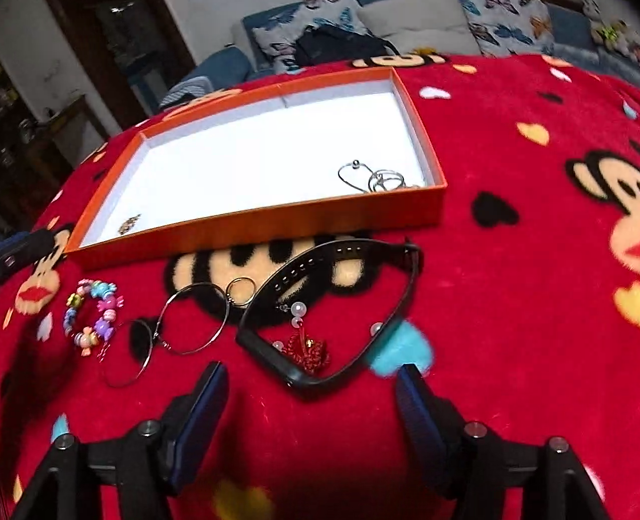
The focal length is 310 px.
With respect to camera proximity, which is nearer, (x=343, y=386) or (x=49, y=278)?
(x=343, y=386)

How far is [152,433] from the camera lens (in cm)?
6.2

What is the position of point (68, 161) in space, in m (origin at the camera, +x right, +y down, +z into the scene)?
(-2.376, -1.009, 2.108)

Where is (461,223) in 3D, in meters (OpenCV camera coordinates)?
(0.082, -0.022, 0.166)

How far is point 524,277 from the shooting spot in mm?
135

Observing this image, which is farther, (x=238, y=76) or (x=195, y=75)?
(x=238, y=76)

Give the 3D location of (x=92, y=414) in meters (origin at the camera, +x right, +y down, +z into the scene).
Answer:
(-0.143, 0.094, 0.136)

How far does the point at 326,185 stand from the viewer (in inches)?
8.13

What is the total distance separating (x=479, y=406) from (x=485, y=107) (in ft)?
0.846

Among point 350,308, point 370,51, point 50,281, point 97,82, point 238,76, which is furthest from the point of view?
point 97,82

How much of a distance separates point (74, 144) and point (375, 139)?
3014 millimetres

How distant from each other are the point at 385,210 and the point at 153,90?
3.453 metres

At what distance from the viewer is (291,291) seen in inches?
6.48

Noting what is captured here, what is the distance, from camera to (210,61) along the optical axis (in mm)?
1293

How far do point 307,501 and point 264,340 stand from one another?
2.83 inches

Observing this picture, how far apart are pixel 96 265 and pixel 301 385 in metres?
0.216

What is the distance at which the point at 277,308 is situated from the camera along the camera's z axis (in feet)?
0.523

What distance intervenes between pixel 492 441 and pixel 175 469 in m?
0.080

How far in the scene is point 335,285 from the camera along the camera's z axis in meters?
0.161

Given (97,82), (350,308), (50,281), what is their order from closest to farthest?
1. (350,308)
2. (50,281)
3. (97,82)

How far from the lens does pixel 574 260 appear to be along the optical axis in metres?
0.131

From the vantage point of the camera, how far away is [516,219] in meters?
0.157

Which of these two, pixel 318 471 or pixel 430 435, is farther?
pixel 318 471
